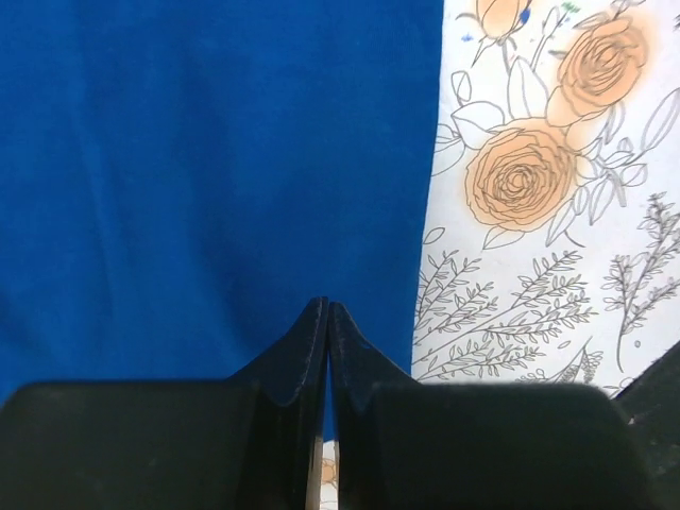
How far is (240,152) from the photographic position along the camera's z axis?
138 millimetres

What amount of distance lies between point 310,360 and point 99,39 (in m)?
0.111

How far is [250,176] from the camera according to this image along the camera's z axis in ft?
0.465

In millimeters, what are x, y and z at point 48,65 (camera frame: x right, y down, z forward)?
(-85, -58, 123)

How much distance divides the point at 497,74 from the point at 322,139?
2.33 inches

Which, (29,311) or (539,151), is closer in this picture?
(539,151)

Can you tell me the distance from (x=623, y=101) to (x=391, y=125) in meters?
0.077

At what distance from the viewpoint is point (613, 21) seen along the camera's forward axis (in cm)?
12.5

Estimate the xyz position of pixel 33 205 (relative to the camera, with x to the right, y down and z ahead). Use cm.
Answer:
(-10.5, -1.9, 14.6)

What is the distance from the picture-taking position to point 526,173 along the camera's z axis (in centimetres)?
14.7

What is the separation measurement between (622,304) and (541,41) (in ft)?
0.375

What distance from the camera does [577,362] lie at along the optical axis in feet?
0.620

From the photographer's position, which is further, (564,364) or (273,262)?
(564,364)

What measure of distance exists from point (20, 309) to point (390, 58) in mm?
169

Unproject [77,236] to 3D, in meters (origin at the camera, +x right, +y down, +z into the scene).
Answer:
(-0.094, -0.008, 0.152)

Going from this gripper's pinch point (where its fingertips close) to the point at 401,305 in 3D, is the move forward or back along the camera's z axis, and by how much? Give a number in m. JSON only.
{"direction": "forward", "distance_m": 0.019}

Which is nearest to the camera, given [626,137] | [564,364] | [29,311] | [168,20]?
[168,20]

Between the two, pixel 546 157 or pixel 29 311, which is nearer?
pixel 546 157

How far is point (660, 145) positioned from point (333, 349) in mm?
137

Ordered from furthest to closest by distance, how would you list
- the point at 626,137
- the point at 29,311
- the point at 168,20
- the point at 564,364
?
the point at 564,364
the point at 29,311
the point at 626,137
the point at 168,20

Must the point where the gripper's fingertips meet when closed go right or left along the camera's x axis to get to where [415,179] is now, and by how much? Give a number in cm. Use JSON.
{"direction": "right", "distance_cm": 3.1}

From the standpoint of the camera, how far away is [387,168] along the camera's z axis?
0.143 metres

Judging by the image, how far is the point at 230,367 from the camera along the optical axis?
17.6 cm

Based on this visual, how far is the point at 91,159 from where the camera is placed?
138 mm

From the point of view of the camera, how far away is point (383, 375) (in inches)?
3.22

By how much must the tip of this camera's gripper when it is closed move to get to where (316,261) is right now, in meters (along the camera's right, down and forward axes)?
(-0.005, -0.017, 0.009)

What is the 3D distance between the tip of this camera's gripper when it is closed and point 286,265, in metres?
0.024
